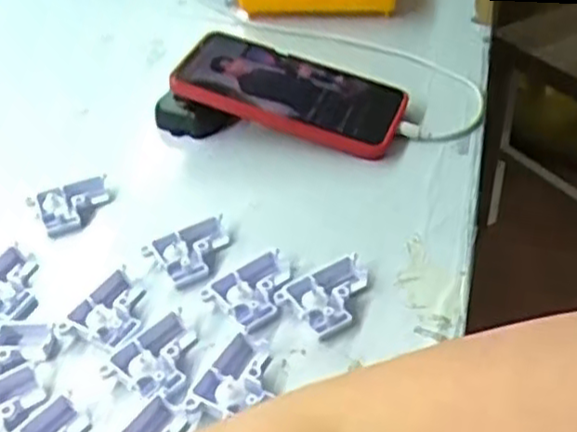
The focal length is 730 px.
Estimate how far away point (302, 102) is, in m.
0.514
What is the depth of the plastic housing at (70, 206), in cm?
46.6
